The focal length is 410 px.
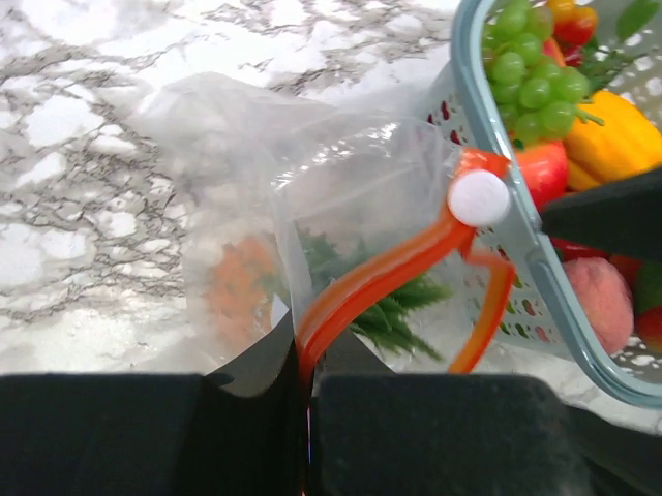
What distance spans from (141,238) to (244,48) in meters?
0.20

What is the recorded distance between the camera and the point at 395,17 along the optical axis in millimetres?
428

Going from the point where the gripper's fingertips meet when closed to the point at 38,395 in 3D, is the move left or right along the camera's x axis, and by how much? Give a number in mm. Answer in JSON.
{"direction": "left", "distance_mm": 17}

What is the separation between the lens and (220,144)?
36.2 cm

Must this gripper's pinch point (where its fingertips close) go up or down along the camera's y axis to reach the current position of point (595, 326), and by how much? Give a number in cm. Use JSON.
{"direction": "down", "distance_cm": 2.9}

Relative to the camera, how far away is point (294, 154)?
0.38 m

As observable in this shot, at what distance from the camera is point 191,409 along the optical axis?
0.104 feet

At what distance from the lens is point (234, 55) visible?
14.81 inches

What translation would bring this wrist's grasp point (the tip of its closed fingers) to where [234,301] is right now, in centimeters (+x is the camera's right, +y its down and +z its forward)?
(-8.0, 2.3, 20.3)

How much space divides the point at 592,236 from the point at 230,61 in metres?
0.34

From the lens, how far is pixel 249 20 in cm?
38.4

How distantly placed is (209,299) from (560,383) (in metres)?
0.37

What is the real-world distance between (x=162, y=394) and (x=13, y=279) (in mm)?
362

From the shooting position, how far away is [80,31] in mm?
342

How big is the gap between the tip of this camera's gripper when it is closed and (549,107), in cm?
20.4

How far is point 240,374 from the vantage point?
77 millimetres

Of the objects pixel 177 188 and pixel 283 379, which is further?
pixel 177 188

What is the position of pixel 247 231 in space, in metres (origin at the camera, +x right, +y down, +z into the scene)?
(-0.078, -0.019, 0.363)

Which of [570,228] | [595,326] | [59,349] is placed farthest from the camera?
[59,349]

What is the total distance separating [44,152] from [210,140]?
0.428ft

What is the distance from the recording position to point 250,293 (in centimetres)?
35.6

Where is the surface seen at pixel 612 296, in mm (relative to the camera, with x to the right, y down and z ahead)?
(185, 28, 268)

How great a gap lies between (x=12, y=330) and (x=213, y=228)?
16.8cm

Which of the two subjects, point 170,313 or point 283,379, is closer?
point 283,379

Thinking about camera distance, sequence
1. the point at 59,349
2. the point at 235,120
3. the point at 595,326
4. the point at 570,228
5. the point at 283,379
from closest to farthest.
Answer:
the point at 283,379 < the point at 570,228 < the point at 595,326 < the point at 59,349 < the point at 235,120

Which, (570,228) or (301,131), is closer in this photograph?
(570,228)

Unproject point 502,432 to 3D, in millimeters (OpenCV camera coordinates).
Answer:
(13, 14, 30)
